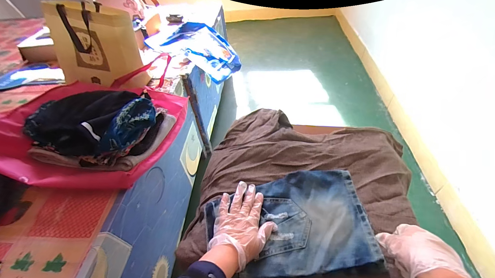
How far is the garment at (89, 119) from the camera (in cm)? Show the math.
Edges: (23, 132), (155, 116)
Real size ≈ 35.2 cm
Size in the image = √((155 - 23)² + (132 - 116)²) = 133 px
Focal length ≈ 230 px
Depth = focal length · real size / size in the image = 230 · 35.2 / 133 = 60.9 cm
